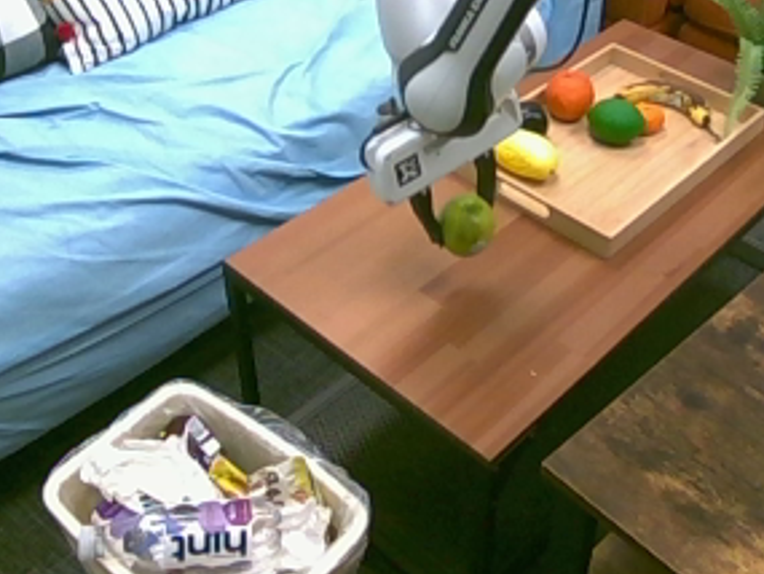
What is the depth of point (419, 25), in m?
1.092
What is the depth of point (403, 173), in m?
1.178
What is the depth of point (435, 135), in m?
1.180
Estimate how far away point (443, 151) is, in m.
1.201
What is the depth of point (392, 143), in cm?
115.8
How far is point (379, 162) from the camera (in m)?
1.157
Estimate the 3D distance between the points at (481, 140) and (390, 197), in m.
0.130
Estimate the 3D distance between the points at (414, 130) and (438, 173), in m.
0.065
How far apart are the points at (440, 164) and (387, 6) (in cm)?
20.7
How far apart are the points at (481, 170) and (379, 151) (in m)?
0.153
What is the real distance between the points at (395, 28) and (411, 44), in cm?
2.3
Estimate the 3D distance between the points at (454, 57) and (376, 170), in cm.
22.5
